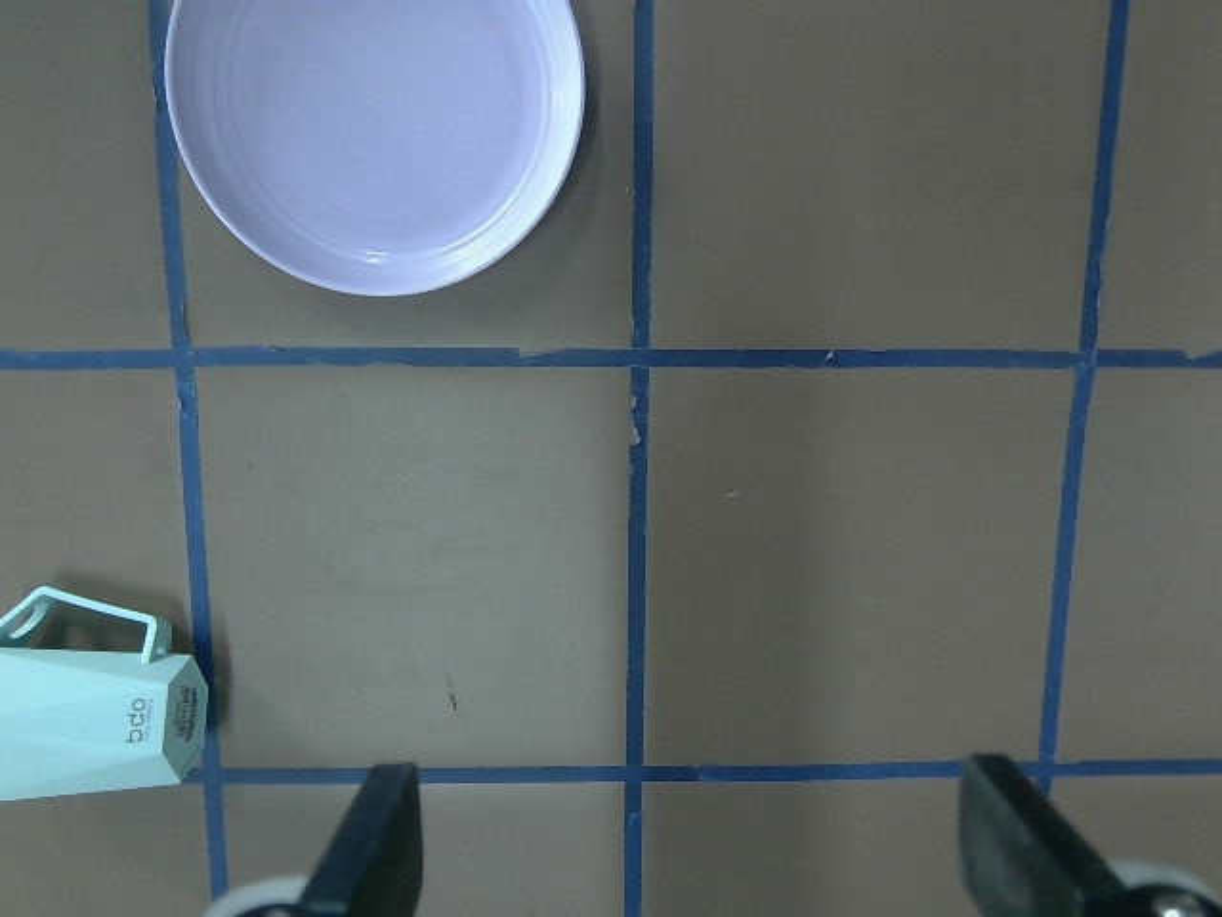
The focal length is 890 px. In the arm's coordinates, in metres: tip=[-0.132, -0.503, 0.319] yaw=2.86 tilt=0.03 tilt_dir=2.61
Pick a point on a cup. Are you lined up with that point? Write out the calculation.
Cup: pixel (96, 723)
Where the gripper would land: (625, 494)
Error right in the picture ≈ -0.264 m
Error up in the picture ≈ -0.097 m
Picture right, in the arm's axes = (cos(yaw), sin(yaw)) = (cos(2.86), sin(2.86)) = (-0.961, 0.278)
Picture up, in the arm's axes = (-sin(yaw), cos(yaw)) = (-0.278, -0.961)
Move = error right × picture right + error up × picture up = -0.264 × (-0.961, 0.278) + (-0.097) × (-0.278, -0.961) = (0.281, 0.020) m
Target = tip + move = (-0.132, -0.503) + (0.281, 0.020) = (0.149, -0.483) m
Distance to move = √(0.281² + 0.020²) = 0.282 m
Lined up (within 0.02 m)? 0.282 ≥ 0.02, so no
